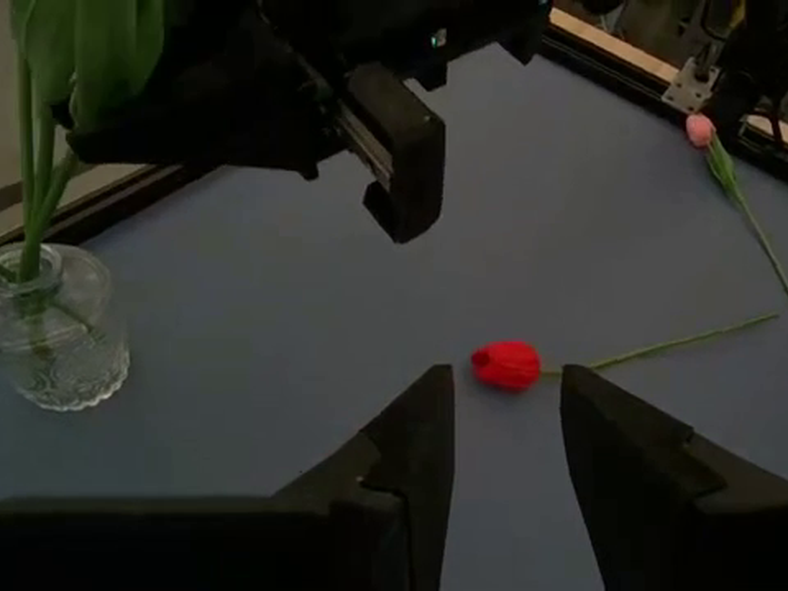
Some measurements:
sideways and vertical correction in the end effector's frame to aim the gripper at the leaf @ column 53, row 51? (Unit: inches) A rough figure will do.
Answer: Left 6 in, up 3 in.
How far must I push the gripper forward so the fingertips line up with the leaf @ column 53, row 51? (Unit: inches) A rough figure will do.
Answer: 3 in.
